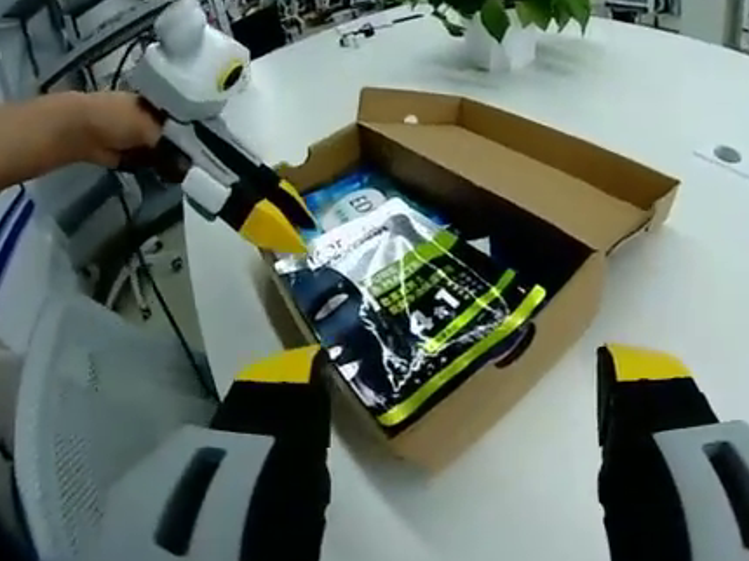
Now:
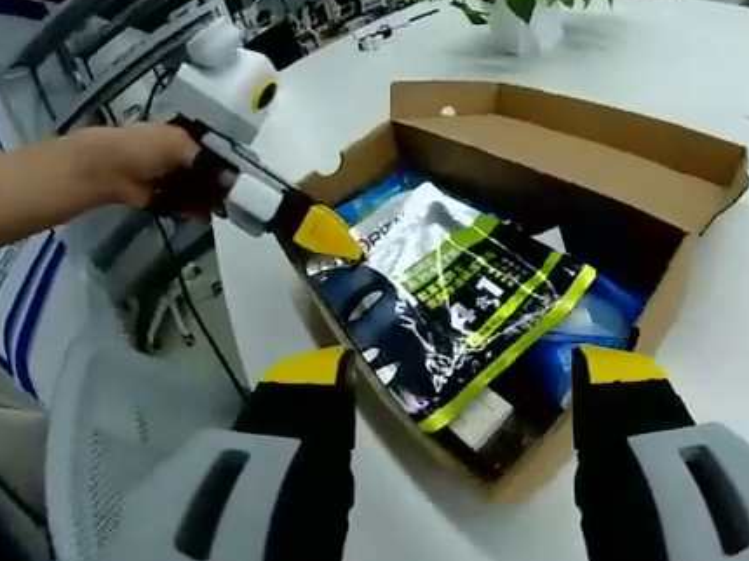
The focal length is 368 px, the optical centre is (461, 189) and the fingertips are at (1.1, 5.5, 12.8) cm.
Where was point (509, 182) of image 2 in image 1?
[454, 191]
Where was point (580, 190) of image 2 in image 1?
[509, 205]
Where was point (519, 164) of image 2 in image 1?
[461, 176]
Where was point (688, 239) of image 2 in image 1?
[595, 256]
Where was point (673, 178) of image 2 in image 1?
[605, 202]
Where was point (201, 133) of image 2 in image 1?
[163, 117]
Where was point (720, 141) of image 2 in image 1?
[655, 173]
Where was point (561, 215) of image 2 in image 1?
[495, 227]
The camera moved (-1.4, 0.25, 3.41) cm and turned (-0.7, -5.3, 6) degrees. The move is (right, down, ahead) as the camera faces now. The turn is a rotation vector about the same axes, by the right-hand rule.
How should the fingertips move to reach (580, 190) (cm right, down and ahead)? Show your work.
Same point in image 1: (509, 205)
Lens distortion: too large to triangulate
Depth by eye ≈ 20.7 cm
Right of the camera ≈ 7.0 cm
Down from the camera ≈ 0.0 cm
Offset = (right, down, depth) − fingertips = (7.0, 0.0, 20.7) − (1.1, 5.5, 12.8) = (5.9, -5.5, 7.9) cm
Would the fingertips close on that exact spot? no
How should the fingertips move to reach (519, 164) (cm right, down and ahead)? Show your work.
Same point in image 1: (461, 176)
Lens distortion: small
With the camera's turn undone = (461, 176) rotated by (0.7, 5.3, -6) degrees = (493, 170)
Shift in x = 493 − 519 = -26 px
Pixels from centre = 493 − 461 = 32 px
Depth = (focal length × move right − pixels from centre × move ahead) / shift = (368 × (-1.4) − 32 × 3.41) / (-26) = (-515.2 − 109.12) / (-26) = -624.32 / (-26) = 24.0 cm
Right of the camera = (x − centre x) × depth / focal length = (519 − 461) × 24.0 / 368 = 3.8 cm
Down from the camera = (y − centre y) × depth / focal length = (164 − 189) × 24.0 / 368 = -1.6 cm
Offset = (right, down, depth) − fingertips = (3.8, -1.6, 24.0) − (1.1, 5.5, 12.8) = (2.7, -7.1, 11.2) cm
Would the fingertips close on that exact spot? no
